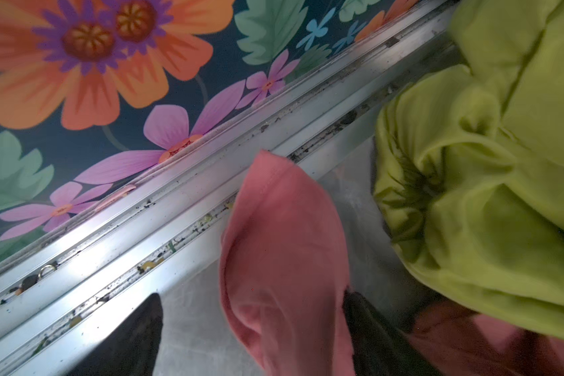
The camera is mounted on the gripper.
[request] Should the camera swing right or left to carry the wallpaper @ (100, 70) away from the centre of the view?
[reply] right
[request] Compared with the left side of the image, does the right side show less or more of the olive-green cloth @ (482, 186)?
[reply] more
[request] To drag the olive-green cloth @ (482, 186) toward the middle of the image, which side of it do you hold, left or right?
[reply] left
